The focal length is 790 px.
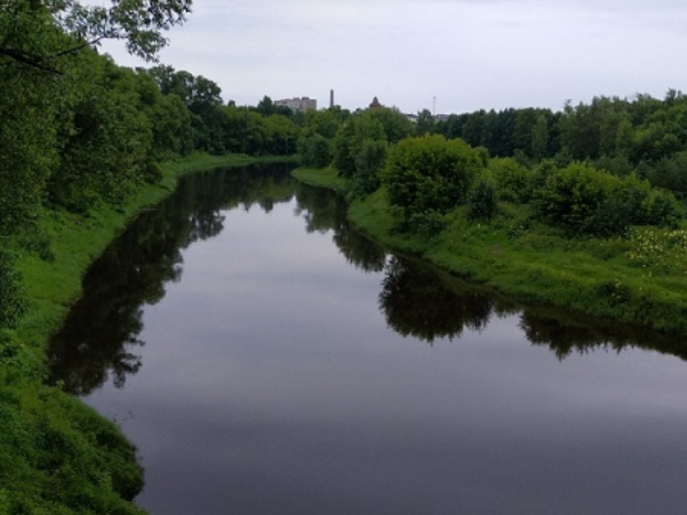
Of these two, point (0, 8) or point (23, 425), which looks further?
point (23, 425)

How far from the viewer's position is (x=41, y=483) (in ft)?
46.6

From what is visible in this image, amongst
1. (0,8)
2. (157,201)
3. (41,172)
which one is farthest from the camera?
(157,201)

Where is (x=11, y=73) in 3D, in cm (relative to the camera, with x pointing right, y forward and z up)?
(-404, 1038, 223)

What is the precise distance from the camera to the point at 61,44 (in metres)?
11.1

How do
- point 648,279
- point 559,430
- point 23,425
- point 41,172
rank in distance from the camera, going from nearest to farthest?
point 41,172
point 23,425
point 559,430
point 648,279

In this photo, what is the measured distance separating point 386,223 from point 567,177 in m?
16.8

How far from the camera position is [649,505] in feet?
54.4

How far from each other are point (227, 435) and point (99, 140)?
7.94 meters

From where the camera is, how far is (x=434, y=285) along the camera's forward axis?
41.4 metres

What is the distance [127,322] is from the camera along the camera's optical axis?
103 feet

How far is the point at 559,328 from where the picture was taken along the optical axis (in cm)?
3276

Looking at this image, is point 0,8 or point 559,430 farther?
point 559,430

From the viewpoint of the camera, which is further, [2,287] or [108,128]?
[108,128]

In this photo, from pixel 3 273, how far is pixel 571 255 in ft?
109

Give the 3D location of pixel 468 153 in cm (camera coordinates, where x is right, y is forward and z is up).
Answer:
(871, 5495, 719)

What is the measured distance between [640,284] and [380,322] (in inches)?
460

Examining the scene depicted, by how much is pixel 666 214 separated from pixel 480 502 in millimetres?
28753

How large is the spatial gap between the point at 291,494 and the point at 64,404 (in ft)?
19.6

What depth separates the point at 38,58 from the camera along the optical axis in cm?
1035

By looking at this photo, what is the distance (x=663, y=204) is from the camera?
4086 cm

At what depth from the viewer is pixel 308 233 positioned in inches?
2358

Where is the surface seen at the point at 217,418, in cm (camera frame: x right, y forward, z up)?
(-339, 2167, -437)
